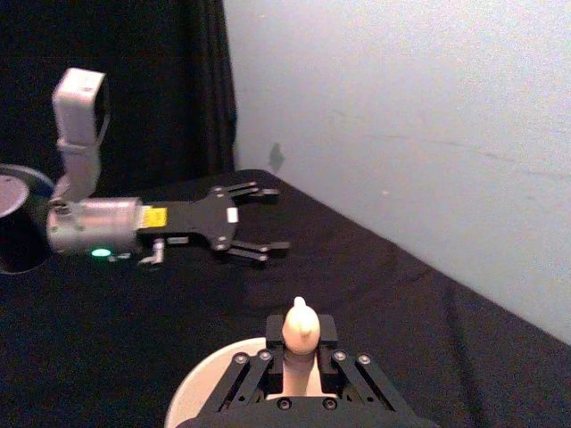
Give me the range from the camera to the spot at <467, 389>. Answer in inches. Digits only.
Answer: 12.8
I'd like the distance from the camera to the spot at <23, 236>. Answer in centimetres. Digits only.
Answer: 30.6
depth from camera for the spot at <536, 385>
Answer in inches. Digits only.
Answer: 12.9
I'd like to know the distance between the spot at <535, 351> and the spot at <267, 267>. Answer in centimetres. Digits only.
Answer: 32.6
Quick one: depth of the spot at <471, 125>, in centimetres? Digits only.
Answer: 41.1
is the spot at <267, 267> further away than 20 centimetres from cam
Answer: Yes.
